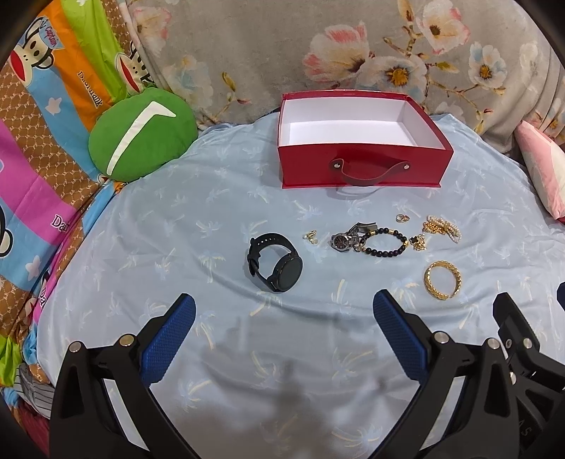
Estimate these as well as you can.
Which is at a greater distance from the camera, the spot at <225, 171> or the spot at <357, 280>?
The more distant is the spot at <225, 171>.
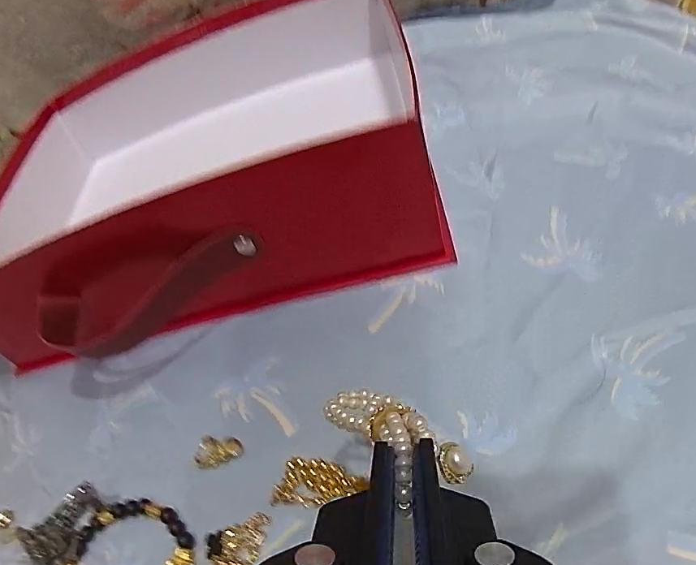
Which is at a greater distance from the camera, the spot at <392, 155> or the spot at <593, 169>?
The more distant is the spot at <593, 169>.
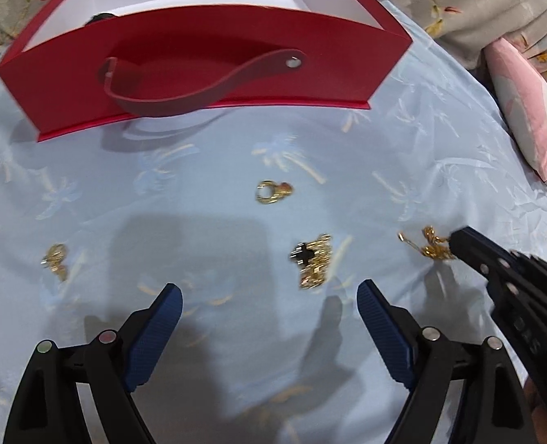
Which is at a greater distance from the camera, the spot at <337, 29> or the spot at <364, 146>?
The more distant is the spot at <364, 146>.
